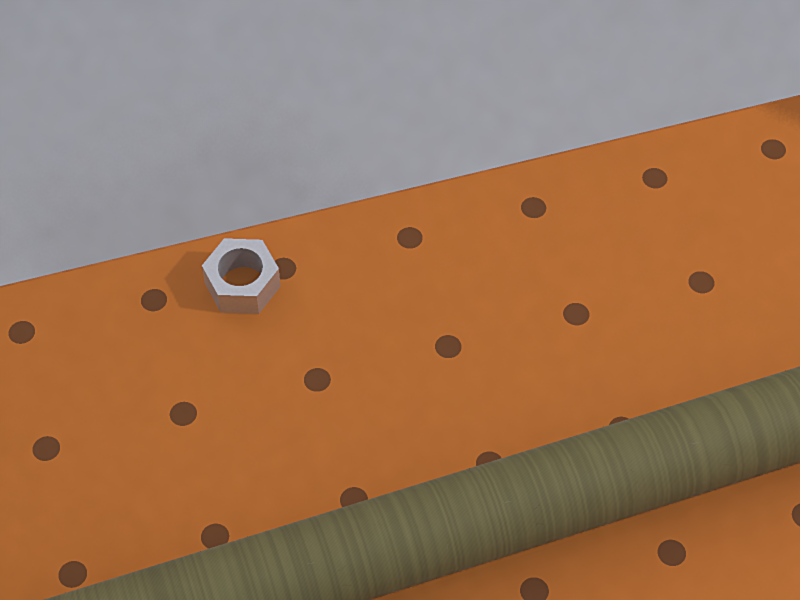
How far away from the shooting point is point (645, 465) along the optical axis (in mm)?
465

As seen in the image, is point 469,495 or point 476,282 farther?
point 476,282

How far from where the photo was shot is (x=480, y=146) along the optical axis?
1.651 metres

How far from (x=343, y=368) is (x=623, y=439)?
8.6cm

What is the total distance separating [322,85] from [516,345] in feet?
3.938

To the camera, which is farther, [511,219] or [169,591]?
[511,219]

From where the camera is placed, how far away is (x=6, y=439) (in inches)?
19.51

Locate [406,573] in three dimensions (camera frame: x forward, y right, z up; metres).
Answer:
(0.456, 0.002, -0.070)

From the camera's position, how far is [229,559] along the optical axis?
0.450 metres

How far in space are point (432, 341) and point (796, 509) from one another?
0.112 m

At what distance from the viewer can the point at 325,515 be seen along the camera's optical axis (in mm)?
461

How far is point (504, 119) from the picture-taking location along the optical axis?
166.7 cm

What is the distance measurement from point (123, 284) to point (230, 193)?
1.107 meters

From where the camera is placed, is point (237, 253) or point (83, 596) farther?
point (237, 253)

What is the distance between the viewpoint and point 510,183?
54.1 cm

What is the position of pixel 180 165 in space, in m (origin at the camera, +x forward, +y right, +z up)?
(1.639, -0.202, 0.124)

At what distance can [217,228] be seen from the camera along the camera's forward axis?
5.259ft

